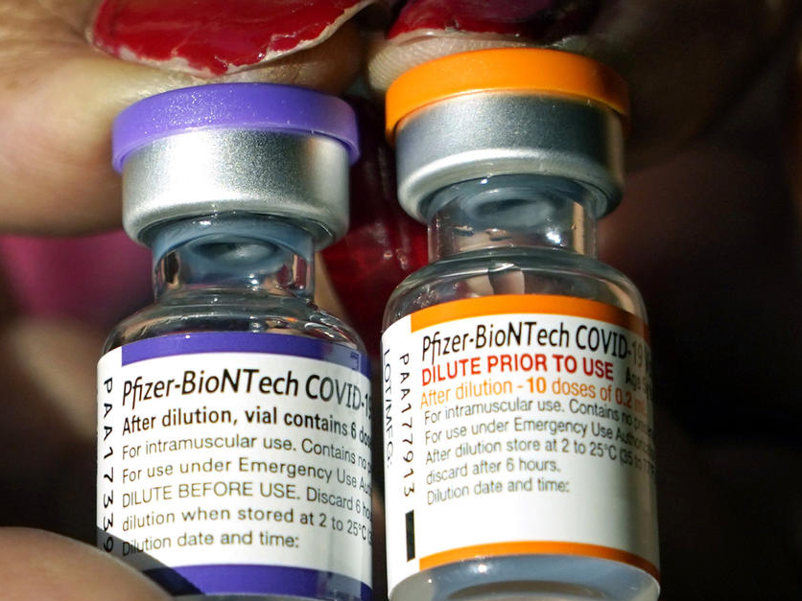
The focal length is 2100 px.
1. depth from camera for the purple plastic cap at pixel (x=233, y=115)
13.4 centimeters
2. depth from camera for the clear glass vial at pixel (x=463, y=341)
13.0 centimeters
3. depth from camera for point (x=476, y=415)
13.0 centimeters
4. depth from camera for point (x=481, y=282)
13.5 centimeters
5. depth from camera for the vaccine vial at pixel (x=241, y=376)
13.1 centimeters
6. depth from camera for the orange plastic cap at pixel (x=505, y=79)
13.3 centimeters
